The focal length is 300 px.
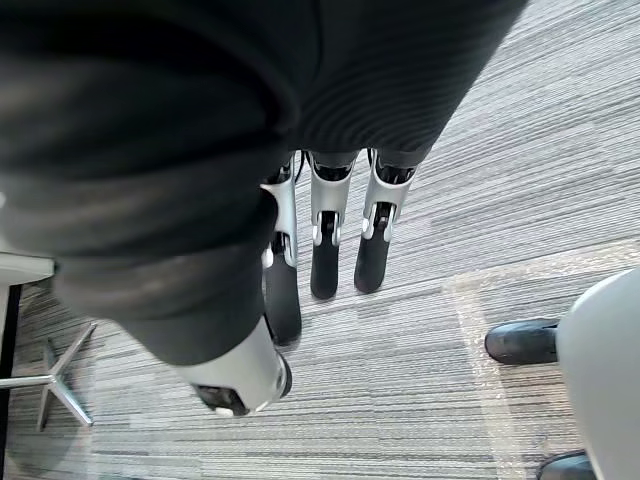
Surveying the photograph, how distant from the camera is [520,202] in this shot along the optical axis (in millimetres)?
523

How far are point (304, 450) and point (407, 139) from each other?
28.01 inches

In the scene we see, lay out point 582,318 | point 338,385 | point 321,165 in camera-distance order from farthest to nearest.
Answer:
1. point 338,385
2. point 582,318
3. point 321,165

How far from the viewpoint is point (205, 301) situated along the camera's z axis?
0.205ft

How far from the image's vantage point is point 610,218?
0.461m

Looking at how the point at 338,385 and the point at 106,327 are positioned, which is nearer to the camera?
the point at 338,385

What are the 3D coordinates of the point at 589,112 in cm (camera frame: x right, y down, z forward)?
(46.4, -23.3, 49.7)

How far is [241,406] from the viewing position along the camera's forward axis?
8.7cm

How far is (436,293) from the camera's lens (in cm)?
56.2

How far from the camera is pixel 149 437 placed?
2.859ft

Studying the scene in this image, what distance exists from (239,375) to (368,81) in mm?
76

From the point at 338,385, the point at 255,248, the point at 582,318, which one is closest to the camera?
the point at 255,248

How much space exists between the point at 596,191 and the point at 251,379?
626 millimetres

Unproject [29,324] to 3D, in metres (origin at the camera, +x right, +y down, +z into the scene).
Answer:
(-1.151, 0.295, 1.235)

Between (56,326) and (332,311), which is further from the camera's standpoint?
(56,326)

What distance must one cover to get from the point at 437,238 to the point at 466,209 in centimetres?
7.3

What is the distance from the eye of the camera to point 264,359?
0.086 meters

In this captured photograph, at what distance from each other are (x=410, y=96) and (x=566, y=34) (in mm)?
732

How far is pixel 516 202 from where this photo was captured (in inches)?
20.70

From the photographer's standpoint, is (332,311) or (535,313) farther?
(332,311)

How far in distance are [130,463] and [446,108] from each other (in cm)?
119.2

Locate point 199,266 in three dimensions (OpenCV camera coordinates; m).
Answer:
(-0.021, 0.003, 0.056)

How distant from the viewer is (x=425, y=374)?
1.801 ft
